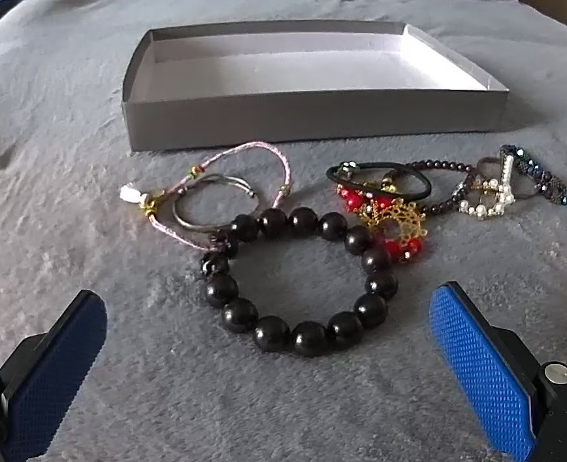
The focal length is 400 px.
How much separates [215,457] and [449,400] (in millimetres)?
85

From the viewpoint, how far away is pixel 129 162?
241mm

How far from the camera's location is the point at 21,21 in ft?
1.55

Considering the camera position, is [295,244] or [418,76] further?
[418,76]

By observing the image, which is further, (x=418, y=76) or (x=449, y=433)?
(x=418, y=76)

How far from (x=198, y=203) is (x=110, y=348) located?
9.8 cm

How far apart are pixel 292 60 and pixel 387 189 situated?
22.1cm

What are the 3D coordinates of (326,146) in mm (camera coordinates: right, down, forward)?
(29, -55, 262)

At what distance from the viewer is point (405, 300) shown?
0.562 ft

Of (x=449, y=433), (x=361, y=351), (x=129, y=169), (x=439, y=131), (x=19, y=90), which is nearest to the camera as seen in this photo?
(x=449, y=433)

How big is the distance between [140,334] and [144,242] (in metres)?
0.06

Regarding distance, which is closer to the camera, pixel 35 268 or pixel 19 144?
pixel 35 268

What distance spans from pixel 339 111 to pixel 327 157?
0.03 m

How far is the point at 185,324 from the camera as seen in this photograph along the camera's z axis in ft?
0.52

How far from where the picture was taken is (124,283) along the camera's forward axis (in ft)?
0.56

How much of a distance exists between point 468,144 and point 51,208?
289 mm

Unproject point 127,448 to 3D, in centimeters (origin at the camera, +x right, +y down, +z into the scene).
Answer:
(-5.1, 7.6, 11.5)

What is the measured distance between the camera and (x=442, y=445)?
0.12 metres

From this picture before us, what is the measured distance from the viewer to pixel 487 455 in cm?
11.3

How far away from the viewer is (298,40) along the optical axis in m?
0.39

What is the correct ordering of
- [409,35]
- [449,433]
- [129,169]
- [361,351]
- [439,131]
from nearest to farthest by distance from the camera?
[449,433], [361,351], [129,169], [439,131], [409,35]

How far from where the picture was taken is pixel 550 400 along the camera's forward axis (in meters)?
0.06

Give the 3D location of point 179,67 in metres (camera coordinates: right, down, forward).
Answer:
(-0.101, -0.158, 0.360)
